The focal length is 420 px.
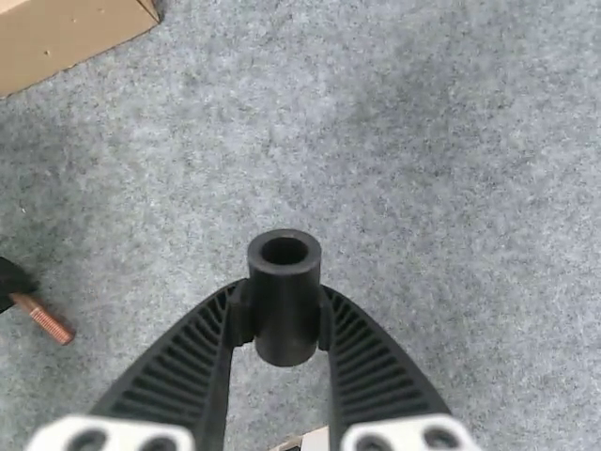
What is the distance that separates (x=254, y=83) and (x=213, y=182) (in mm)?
69

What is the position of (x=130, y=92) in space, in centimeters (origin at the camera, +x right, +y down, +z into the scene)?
(-11.7, -8.7, 27.9)

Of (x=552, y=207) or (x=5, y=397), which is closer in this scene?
(x=552, y=207)

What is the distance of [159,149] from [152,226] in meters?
0.050

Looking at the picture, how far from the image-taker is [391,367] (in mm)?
94

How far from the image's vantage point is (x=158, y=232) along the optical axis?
10.89 inches

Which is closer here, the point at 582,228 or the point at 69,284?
the point at 582,228

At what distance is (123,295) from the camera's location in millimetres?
278

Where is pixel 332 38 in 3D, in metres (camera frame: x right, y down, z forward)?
(0.015, -0.118, 0.268)

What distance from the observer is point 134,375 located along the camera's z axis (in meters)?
0.088

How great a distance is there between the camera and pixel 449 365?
0.858 ft

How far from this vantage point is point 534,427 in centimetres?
25.7

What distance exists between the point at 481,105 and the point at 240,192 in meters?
0.159

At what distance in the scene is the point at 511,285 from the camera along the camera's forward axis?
0.259 metres

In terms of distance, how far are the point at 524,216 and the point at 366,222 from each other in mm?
95

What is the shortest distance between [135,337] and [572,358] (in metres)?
0.272

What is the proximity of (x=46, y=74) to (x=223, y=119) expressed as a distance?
0.122m

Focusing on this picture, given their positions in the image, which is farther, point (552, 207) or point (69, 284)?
point (69, 284)

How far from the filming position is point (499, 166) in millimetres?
261

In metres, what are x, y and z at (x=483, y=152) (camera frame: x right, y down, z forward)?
(0.107, -0.045, 0.262)

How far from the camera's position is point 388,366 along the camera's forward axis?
9.5 cm
